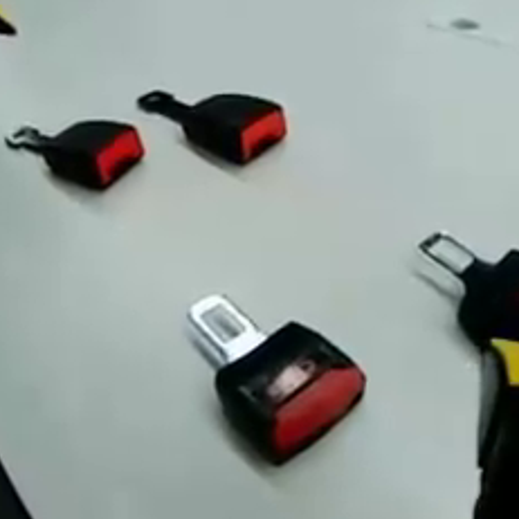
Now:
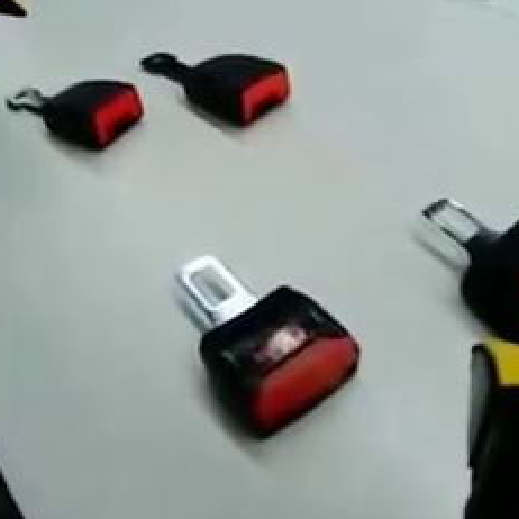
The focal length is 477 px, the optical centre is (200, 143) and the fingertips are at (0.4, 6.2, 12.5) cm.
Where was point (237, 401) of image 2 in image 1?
[253, 431]
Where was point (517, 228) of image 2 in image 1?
[509, 257]
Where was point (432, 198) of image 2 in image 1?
[427, 233]
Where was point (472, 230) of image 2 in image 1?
[467, 261]
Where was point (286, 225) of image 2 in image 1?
[288, 262]
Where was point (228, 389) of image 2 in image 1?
[244, 421]
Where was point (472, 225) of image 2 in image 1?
[466, 256]
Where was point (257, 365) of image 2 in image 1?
[270, 398]
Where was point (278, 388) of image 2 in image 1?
[291, 418]
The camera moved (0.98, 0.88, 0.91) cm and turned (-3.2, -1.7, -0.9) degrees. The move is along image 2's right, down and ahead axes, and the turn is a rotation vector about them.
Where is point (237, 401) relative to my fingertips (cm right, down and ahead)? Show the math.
Match in image 1: (253, 431)
Lens distortion: too large to triangulate
Estimated depth ~ 15.4 cm
Right of the camera ~ 1.3 cm
Down from the camera ~ 9.3 cm
From the fingertips = (right, down, depth) - fingertips = (1.3, 9.3, 15.4) - (0.4, 6.2, 12.5) = (0.9, 3.1, 2.9) cm
If I closed now, would that point be between the fingertips? no
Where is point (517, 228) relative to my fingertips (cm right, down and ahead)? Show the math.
Match in image 1: (509, 257)
Lens distortion: too large to triangulate
Estimated depth ~ 18.1 cm
Right of the camera ~ 14.5 cm
Down from the camera ~ 3.9 cm
From the fingertips = (right, down, depth) - fingertips = (14.5, 3.9, 18.1) - (0.4, 6.2, 12.5) = (14.1, -2.3, 5.6) cm
If I closed now, would that point be between the fingertips? no
